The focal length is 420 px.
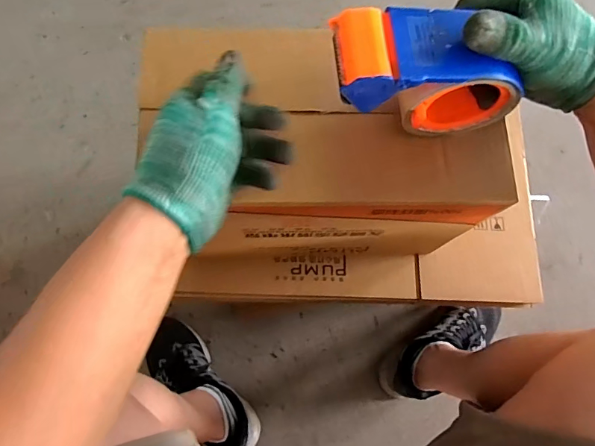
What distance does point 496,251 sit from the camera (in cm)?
58.3

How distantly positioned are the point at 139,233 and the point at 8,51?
1.052 meters

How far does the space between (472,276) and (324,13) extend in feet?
2.616

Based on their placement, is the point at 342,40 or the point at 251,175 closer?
the point at 342,40

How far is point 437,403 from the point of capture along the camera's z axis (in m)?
0.791

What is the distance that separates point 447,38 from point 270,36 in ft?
0.576

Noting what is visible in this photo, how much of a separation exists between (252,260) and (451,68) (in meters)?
0.350

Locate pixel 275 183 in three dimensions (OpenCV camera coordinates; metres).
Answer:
(-0.018, -0.033, 0.347)

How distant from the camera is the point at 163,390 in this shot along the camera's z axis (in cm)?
53.3

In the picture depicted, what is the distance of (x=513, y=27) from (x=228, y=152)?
0.206 metres

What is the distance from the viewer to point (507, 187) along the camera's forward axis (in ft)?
1.211

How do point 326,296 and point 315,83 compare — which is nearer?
point 315,83

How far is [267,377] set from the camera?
81.7 centimetres

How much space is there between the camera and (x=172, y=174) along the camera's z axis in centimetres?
25.1

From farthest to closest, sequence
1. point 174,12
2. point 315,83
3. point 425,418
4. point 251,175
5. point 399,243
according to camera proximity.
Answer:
point 174,12 > point 425,418 > point 399,243 > point 315,83 > point 251,175

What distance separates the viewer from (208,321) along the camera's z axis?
0.841 metres

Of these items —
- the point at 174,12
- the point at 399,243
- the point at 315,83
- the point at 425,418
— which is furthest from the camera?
the point at 174,12

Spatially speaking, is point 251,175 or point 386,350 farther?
point 386,350

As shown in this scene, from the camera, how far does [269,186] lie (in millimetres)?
347

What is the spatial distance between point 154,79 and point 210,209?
0.174 meters

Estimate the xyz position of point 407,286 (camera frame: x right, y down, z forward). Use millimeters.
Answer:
(149, 85, 564)

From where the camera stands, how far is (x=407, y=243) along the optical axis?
0.522 m

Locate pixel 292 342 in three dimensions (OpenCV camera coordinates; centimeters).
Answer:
(-1.1, 24.0, 83.6)
